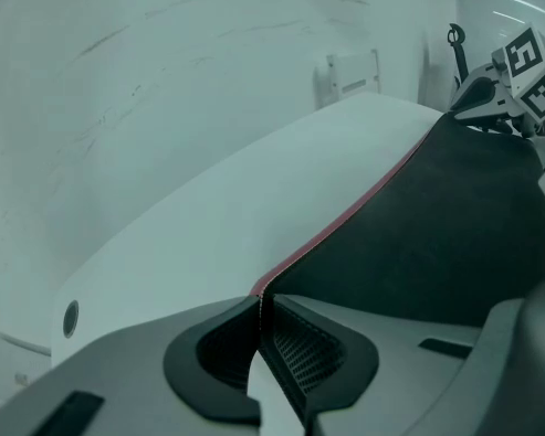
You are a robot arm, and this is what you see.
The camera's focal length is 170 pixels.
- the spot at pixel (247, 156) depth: 25.4 cm
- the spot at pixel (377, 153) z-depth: 18.9 cm
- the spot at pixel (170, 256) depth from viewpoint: 16.9 cm
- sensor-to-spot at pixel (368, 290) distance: 12.0 cm
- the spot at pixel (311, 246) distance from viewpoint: 13.7 cm
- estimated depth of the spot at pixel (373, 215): 14.4 cm
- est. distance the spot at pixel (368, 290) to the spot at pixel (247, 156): 23.9 cm
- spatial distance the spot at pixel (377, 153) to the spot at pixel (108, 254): 42.9 cm
